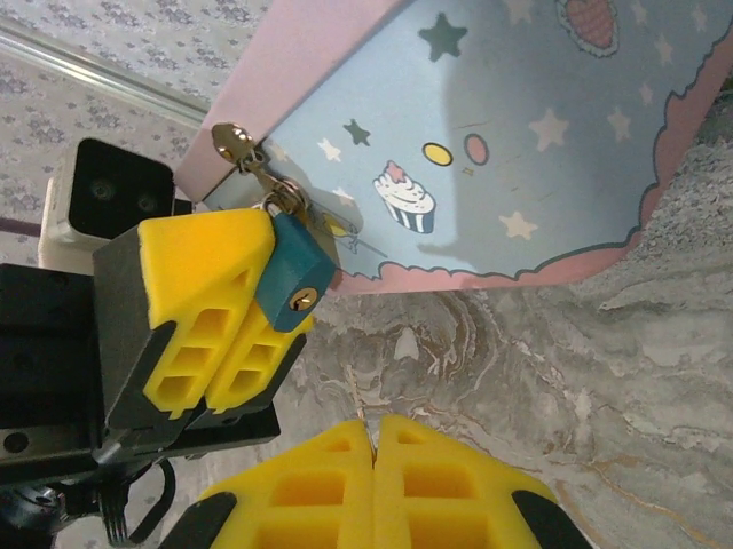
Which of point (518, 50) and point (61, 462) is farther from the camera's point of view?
point (61, 462)

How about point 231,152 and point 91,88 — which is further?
point 91,88

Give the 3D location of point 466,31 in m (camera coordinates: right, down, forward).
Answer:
(0.015, -0.037, 0.068)

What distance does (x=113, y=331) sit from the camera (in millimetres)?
127

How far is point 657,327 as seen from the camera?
0.436ft

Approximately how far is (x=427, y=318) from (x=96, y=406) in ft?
0.486

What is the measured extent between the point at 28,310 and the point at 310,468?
124 millimetres

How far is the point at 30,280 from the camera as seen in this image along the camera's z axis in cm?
14.8

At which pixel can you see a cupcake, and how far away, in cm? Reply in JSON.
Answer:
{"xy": [407, 201], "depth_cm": 10.0}

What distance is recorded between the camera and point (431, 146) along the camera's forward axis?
0.085 metres

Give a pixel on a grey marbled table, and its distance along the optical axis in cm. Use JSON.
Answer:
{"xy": [550, 378], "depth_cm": 16.0}

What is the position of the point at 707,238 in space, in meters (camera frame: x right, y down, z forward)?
(0.098, -0.011, 0.127)

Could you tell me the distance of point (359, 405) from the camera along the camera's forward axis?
10.38 inches

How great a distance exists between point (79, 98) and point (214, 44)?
0.257 meters

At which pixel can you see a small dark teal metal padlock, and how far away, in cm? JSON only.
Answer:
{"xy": [293, 272], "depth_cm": 11.9}

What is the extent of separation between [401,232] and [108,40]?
783mm

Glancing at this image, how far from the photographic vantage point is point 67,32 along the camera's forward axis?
674mm

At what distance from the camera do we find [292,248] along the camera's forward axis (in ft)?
0.399

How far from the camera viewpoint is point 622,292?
145 mm
